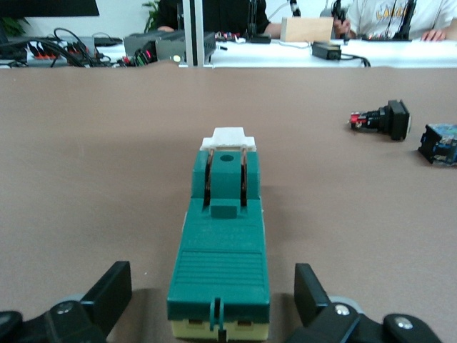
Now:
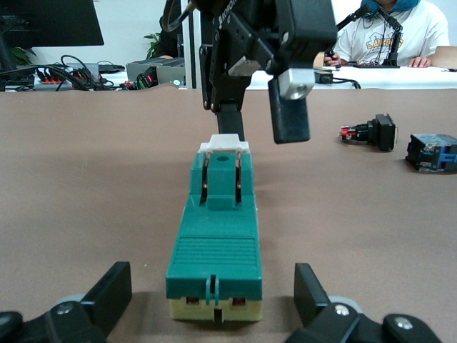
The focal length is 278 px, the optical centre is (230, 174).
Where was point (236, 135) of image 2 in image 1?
[241, 129]
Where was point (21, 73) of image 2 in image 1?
[13, 47]
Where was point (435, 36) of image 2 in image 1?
[452, 7]
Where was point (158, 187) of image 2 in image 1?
[159, 181]
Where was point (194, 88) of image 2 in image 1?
[195, 65]
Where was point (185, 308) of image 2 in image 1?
[187, 327]
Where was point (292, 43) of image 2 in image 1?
moved
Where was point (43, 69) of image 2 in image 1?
[36, 43]
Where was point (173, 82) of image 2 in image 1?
[173, 58]
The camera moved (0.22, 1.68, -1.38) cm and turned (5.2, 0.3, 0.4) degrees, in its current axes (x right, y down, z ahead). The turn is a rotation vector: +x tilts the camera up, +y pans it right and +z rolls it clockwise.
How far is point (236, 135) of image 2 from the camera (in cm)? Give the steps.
In image 1: (241, 129)
Lens distortion: small
Without the rotation = (241, 129) rotated by (-5.2, -0.3, -0.4) degrees = (239, 155)
Parallax in y = 155 - 135 = 20 px
Pixels from centre = 155 - 174 = -19 px
Depth = (focal length × move down - pixels from centre × move ahead) / parallax = (278 × 1.68 - (-19) × (-1.38)) / 20 = (467.04 - 26.22) / 20 = 440.82 / 20 = 22.0 cm
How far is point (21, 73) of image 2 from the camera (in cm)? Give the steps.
In image 1: (13, 47)
Lens distortion: small
Without the rotation = (13, 47) rotated by (-5.2, -0.3, -0.4) degrees = (18, 77)
Parallax in y = 77 - 73 = 4 px, too small to triangulate
Depth by eye ≈ 86.8 cm
